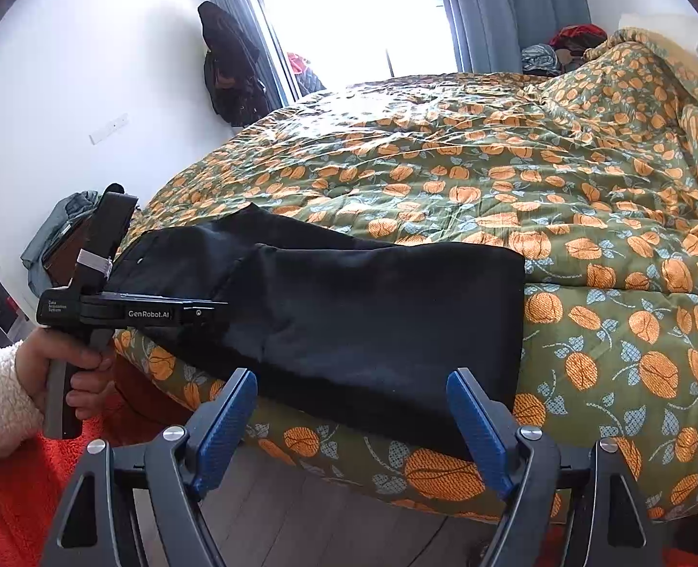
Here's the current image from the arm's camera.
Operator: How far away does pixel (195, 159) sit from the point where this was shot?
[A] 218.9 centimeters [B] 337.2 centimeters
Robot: A
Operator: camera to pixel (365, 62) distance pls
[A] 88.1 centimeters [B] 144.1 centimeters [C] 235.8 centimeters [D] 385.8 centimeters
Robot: C
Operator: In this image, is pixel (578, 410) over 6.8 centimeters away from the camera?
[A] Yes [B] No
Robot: A
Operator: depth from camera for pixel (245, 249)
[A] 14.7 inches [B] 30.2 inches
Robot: A
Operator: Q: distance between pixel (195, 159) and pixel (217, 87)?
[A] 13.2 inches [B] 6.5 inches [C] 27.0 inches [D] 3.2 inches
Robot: C
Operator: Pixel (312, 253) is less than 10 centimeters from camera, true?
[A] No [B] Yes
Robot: A
